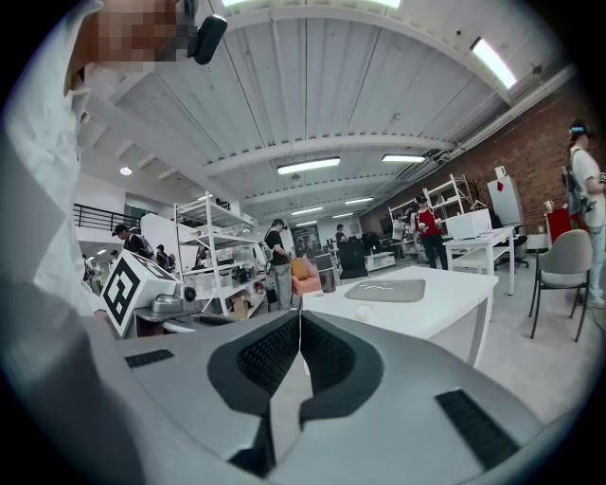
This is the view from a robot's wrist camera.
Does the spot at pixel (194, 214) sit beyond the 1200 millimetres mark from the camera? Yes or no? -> Yes.
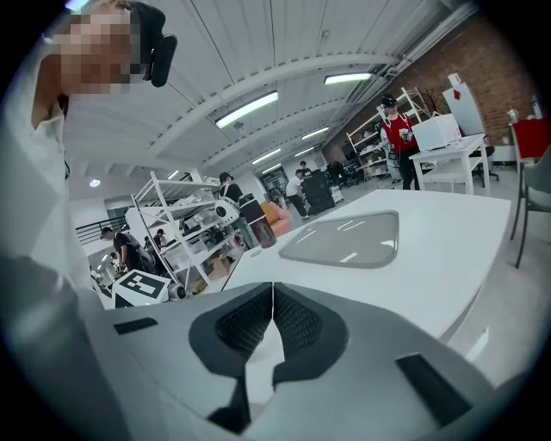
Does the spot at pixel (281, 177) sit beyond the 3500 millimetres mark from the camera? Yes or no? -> Yes.
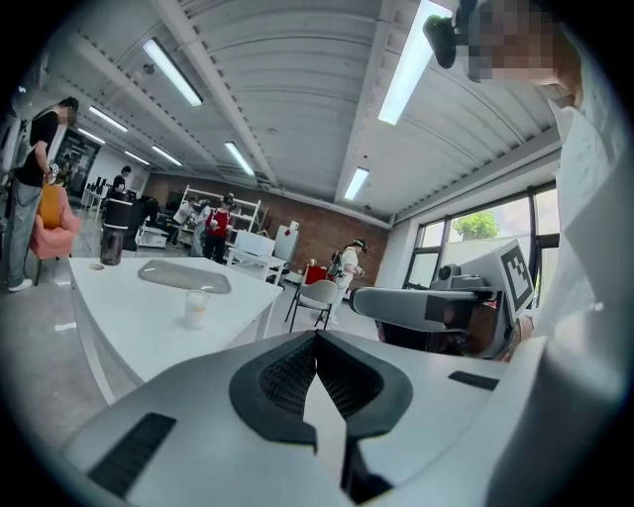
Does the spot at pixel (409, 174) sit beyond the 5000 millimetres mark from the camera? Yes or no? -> No.
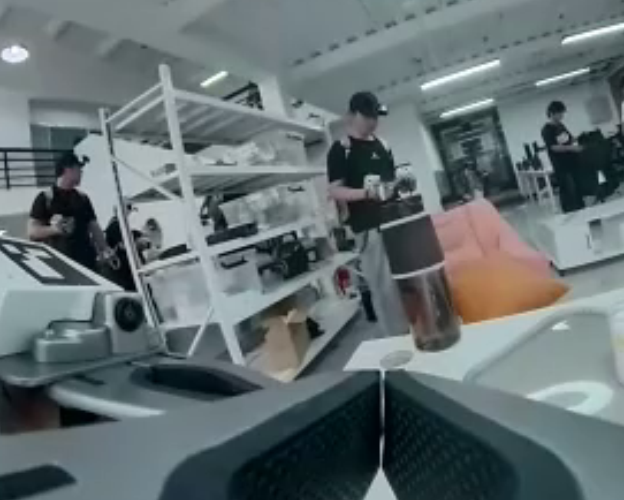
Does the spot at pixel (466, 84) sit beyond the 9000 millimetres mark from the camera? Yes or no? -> No.
